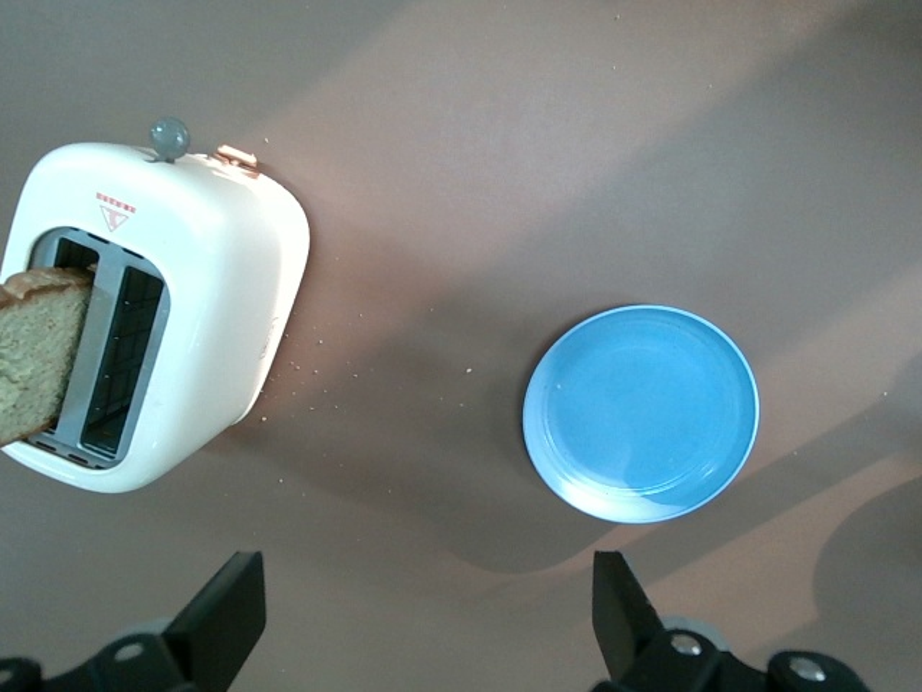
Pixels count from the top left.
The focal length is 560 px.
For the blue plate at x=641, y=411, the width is 20 cm.
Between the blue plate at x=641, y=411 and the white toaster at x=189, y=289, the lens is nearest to the white toaster.
